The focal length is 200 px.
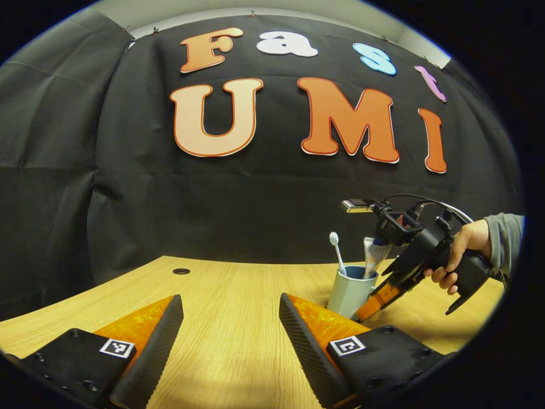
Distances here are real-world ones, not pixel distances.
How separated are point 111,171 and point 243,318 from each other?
669 millimetres

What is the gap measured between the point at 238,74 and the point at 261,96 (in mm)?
156

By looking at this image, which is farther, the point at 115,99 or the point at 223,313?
the point at 115,99

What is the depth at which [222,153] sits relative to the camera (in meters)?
0.599

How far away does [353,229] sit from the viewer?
0.655m

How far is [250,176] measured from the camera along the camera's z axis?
0.631m

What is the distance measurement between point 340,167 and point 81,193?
909 millimetres

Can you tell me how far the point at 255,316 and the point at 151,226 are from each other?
53.4 cm

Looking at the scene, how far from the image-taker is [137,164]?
572 millimetres

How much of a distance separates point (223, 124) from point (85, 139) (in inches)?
20.43

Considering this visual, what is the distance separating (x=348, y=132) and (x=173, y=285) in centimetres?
75.2

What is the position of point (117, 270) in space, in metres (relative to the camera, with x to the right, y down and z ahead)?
(-0.580, 0.290, 0.539)

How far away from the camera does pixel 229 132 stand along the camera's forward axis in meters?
0.598

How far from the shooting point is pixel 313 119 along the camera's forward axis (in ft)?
1.998

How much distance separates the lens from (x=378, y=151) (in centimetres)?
61.9

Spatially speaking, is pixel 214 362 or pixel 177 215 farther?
pixel 177 215

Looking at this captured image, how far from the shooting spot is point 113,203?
1.785 ft

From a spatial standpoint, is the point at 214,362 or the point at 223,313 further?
the point at 223,313

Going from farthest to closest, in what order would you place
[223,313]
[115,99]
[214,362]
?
[115,99]
[223,313]
[214,362]

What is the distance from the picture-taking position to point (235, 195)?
63.2cm

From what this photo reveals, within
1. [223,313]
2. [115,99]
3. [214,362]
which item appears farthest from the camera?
[115,99]

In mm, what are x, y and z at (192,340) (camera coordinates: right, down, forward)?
(-108, 238, 215)

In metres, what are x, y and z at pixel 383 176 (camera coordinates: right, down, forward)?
(0.421, -0.119, 0.643)
